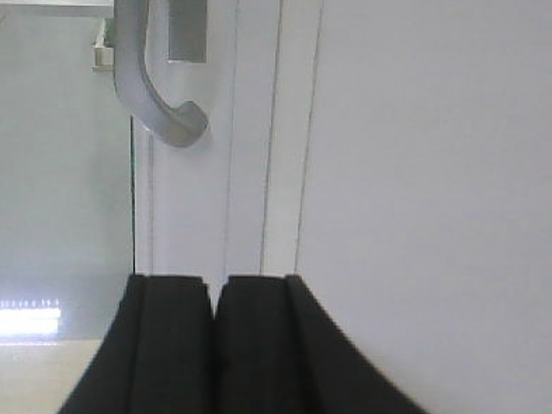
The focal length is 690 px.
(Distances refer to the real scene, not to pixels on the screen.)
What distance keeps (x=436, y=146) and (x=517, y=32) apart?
0.106 metres

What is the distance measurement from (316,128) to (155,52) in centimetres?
14.3

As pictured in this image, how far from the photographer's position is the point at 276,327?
0.102 metres

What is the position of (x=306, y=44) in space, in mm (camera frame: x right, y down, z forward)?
(23, -120, 510)

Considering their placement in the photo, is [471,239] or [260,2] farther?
[471,239]

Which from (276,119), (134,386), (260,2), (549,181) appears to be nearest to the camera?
(134,386)

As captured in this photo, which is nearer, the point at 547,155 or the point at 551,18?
the point at 551,18

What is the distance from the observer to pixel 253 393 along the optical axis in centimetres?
8.9

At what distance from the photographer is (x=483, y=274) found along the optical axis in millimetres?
650

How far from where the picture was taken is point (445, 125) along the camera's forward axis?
1.864 feet

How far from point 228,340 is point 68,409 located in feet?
0.079

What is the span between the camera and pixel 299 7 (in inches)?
19.47

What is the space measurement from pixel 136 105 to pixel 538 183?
0.350 m

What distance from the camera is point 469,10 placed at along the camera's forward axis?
1.708 feet

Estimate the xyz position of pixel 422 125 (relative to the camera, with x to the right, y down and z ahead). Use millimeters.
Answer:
(116, -65, 564)

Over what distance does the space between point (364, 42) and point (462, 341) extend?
1.038 ft

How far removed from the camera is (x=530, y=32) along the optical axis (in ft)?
1.764

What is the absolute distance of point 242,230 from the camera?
22.78 inches

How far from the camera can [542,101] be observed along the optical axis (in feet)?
1.871

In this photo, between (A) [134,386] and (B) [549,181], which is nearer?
(A) [134,386]

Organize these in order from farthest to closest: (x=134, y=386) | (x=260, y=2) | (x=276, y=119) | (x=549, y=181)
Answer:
(x=549, y=181) > (x=276, y=119) > (x=260, y=2) > (x=134, y=386)

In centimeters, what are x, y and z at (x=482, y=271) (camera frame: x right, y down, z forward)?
(18.2, 5.6, 64.9)

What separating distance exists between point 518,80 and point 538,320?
0.806 feet
